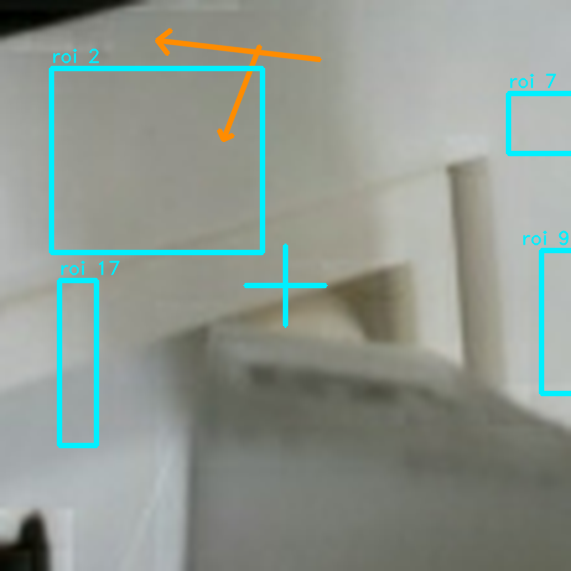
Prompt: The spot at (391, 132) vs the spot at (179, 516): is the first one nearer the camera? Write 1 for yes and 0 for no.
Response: 1

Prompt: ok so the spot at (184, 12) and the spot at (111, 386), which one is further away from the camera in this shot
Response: the spot at (111, 386)

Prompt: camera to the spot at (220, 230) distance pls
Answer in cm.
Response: approx. 11.7 cm

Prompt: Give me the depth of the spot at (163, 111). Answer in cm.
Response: approx. 11.4 cm

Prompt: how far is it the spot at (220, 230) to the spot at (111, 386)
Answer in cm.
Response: approx. 3.7 cm

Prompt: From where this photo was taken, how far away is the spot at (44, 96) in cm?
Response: approx. 11.3 cm

